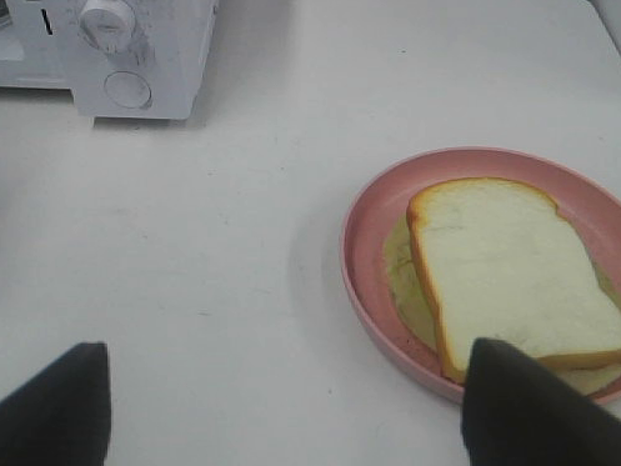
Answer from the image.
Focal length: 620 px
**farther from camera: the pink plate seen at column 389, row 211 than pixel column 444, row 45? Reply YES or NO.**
NO.

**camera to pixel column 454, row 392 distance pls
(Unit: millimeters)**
357 mm.

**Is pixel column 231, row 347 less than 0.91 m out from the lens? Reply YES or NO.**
YES.

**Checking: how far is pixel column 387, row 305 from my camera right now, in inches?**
16 in.

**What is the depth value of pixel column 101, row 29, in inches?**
17 in.

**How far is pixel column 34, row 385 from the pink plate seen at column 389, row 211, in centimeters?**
38 cm.

